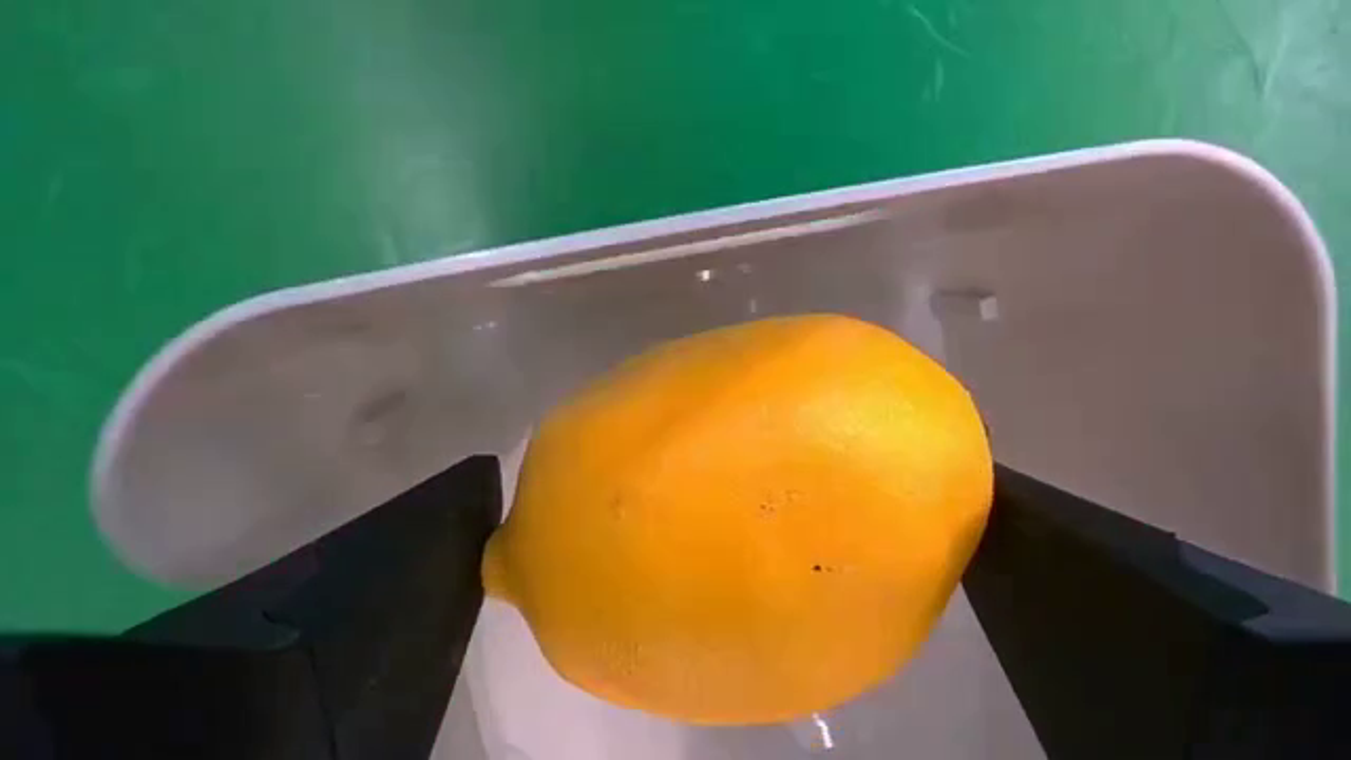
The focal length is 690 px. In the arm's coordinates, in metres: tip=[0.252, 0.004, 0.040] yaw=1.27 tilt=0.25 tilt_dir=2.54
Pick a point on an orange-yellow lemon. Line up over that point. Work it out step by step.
Orange-yellow lemon: at (752, 518)
Going straight down, the gripper lands at: (741, 495)
Offset right in the picture ≈ -0.004 m
Offset up in the picture ≈ 0.005 m, after correcting for the viewing angle (in raw pixels, the point is below the landing spot)
Picture right, in the arm's axes = (cos(yaw), sin(yaw)) = (cos(1.27), sin(1.27)) = (0.296, 0.955)
Picture up, in the arm's axes = (-sin(yaw), cos(yaw)) = (-0.955, 0.296)
Move = offset right × picture right + offset up × picture up = -0.004 × (0.296, 0.955) + 0.005 × (-0.955, 0.296) = (-0.006, -0.002) m
Target = tip + move = (0.252, 0.004) + (-0.006, -0.002) = (0.246, 0.002) m
Length of the move = √((-0.006)² + (-0.002)²) = 0.006 m
Lined up already (within 0.02 m)? 0.006 < 0.02, so yes
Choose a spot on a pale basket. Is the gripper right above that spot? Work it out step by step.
Pale basket: at (697, 275)
Going straight down, the gripper lands at: (741, 495)
Offset right in the picture ≈ -0.002 m
Offset up in the picture ≈ 0.035 m
Picture right, in the arm's axes = (cos(yaw), sin(yaw)) = (cos(1.27), sin(1.27)) = (0.296, 0.955)
Picture up, in the arm's axes = (-sin(yaw), cos(yaw)) = (-0.955, 0.296)
Move = offset right × picture right + offset up × picture up = -0.002 × (0.296, 0.955) + 0.035 × (-0.955, 0.296) = (-0.034, 0.008) m
Target = tip + move = (0.252, 0.004) + (-0.034, 0.008) = (0.218, 0.012) m
Length of the move = √((-0.034)² + 0.008²) = 0.035 m
Lined up (within 0.02 m)? 0.035 ≥ 0.02, so no
